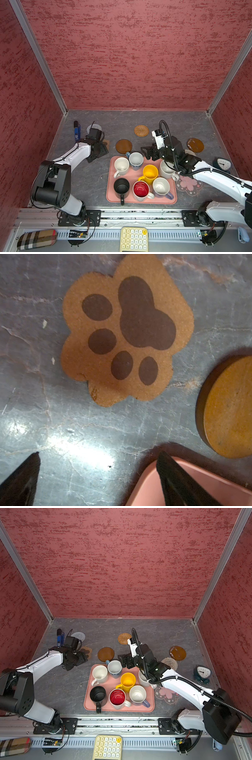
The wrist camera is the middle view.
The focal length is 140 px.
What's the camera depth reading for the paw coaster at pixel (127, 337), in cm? 13.4 centimeters
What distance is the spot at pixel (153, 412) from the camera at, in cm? 15.7 centimeters
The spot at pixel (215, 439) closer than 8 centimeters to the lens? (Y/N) N
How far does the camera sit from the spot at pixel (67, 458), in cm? 13.2 centimeters
